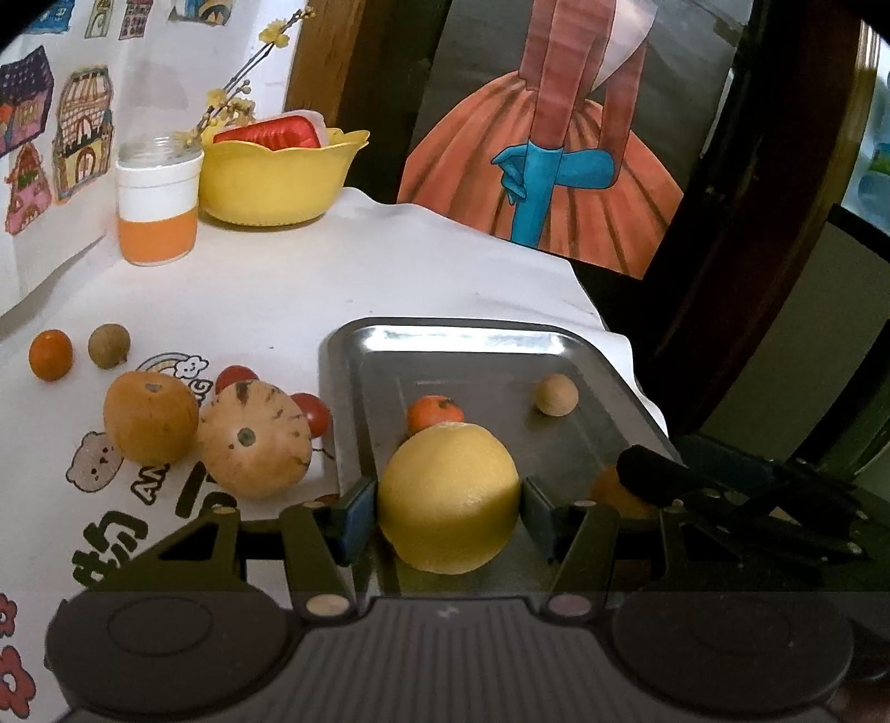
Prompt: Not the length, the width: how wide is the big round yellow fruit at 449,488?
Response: Just about 1.9 inches.

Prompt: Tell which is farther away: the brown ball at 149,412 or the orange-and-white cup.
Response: The orange-and-white cup is the more distant one.

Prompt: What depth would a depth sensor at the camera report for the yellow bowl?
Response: It's roughly 12.5 inches from the lens.

